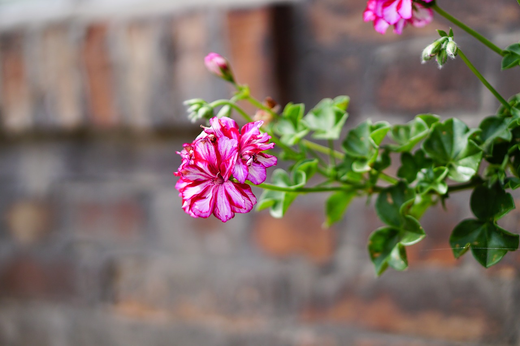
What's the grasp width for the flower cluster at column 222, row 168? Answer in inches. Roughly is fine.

3 in

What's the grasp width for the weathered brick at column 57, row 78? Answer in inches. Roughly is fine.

2 in

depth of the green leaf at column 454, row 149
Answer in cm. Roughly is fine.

About 49 cm.

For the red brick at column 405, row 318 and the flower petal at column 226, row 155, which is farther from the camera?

The red brick is more distant.

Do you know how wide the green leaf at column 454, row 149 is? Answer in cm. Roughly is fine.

I'd put it at 4 cm.

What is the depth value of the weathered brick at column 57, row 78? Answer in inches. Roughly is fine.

The weathered brick at column 57, row 78 sits about 38 in away.

